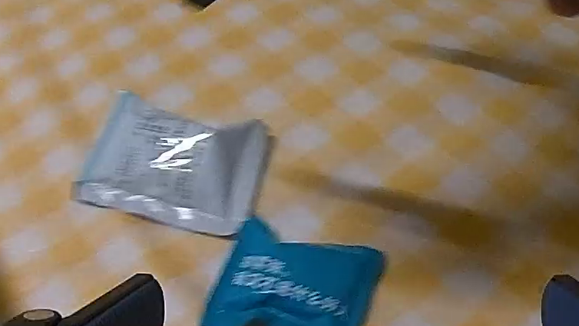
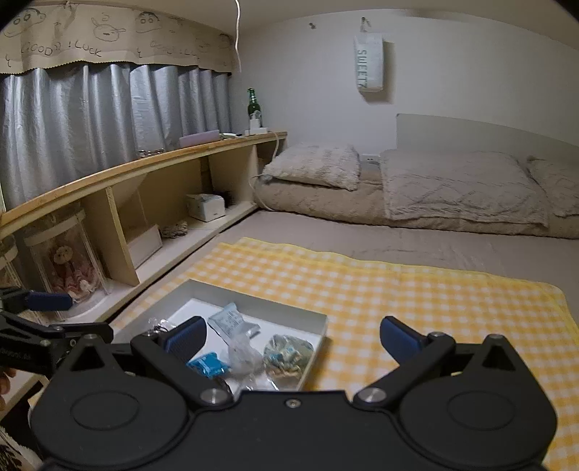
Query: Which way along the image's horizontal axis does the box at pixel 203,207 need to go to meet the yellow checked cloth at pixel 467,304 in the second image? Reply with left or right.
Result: right
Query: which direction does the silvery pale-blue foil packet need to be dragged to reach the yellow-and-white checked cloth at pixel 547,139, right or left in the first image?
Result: right
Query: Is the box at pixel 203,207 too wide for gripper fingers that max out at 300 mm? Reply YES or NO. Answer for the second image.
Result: NO
